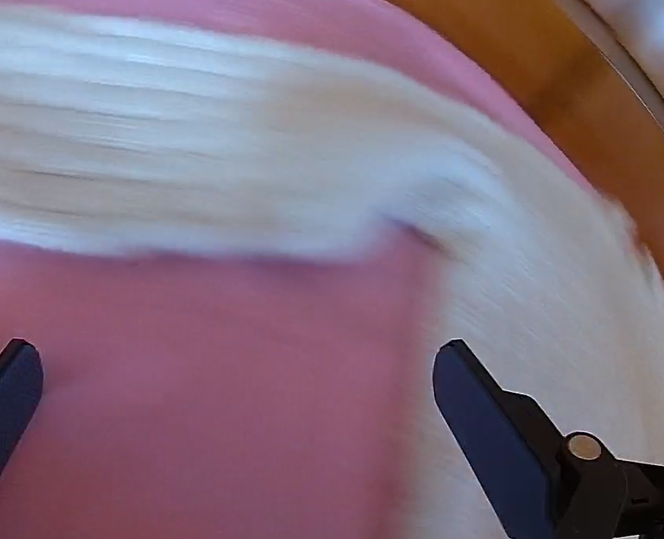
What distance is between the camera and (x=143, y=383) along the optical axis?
123 mm

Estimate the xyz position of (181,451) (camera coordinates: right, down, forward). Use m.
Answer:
(-0.038, 0.049, 0.120)

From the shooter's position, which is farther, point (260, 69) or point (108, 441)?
point (260, 69)

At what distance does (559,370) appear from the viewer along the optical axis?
0.735ft

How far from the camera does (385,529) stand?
0.459 feet

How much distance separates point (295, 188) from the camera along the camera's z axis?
0.606ft

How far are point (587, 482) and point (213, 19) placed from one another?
0.242 meters

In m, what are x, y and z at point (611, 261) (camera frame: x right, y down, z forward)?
(0.221, 0.000, 0.340)

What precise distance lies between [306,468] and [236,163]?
0.358 feet

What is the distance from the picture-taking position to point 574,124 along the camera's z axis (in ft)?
1.527

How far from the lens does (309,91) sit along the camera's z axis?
0.693 feet

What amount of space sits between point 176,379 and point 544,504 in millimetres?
99

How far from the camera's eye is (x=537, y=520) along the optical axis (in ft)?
0.231

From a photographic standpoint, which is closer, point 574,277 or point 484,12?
point 574,277

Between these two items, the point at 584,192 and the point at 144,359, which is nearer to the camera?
the point at 144,359

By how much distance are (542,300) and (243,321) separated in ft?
0.549

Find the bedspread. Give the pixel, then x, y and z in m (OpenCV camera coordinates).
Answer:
(161, 474), at (-0.041, 0.054, 0.113)

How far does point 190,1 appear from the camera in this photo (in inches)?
8.52
